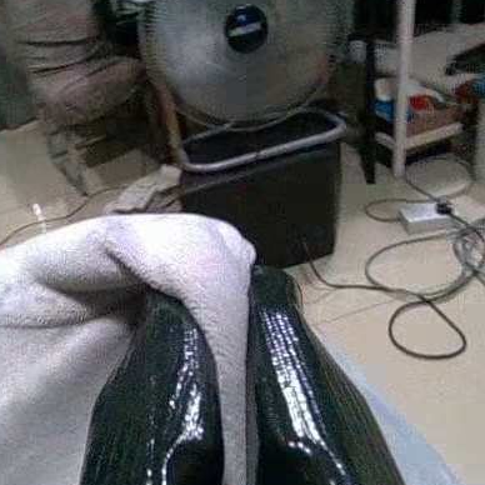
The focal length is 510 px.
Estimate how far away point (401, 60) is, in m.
1.320
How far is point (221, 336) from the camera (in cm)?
7.0
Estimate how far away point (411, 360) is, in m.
0.995
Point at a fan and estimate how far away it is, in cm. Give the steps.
Location: (245, 30)
Endpoints: (140, 36), (346, 36)
Apparent size = 346 - 140 = 206 px
Real size ~ 43.7 cm
Distance from the camera = focal length * real size / apparent size = 510 * 43.7 / 206 = 108.2 cm
